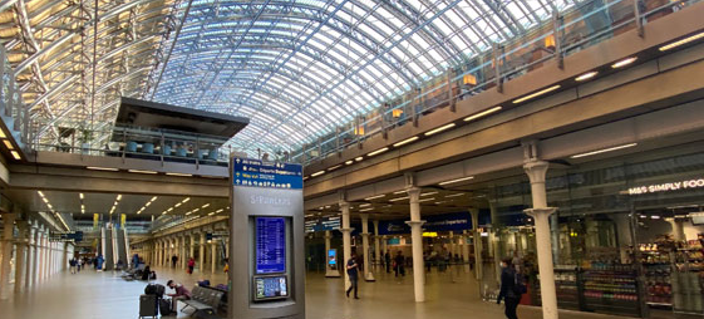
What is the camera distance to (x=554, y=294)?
39.4ft

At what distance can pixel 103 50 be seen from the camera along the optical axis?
27.6 meters

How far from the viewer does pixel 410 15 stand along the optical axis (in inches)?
1251

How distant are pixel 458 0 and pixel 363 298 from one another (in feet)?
67.1

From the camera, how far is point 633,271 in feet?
41.1

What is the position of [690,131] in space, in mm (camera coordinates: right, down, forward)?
(7122, -575, 9841)

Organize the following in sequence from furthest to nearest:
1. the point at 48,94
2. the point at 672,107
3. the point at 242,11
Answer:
the point at 242,11 > the point at 48,94 > the point at 672,107

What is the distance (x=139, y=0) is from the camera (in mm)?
19668

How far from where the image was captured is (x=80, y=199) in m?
22.2

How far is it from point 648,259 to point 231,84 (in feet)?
139

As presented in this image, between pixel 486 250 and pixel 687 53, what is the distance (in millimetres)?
24068

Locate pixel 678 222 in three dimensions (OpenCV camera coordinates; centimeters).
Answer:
(857, 170, 1215)

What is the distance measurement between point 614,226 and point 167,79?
4139 centimetres

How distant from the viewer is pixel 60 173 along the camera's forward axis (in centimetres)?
1671

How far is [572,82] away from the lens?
10063 millimetres

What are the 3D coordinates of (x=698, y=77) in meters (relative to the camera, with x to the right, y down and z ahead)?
(6.32, -1.49, 8.61)

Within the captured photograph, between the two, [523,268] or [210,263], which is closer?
[523,268]

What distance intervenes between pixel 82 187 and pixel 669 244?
2000 centimetres

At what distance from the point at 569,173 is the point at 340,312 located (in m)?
8.46

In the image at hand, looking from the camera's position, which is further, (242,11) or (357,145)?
(242,11)

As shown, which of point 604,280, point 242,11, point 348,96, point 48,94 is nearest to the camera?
point 604,280

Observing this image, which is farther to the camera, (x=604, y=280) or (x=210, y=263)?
(x=210, y=263)

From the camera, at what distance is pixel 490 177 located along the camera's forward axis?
53.7 ft
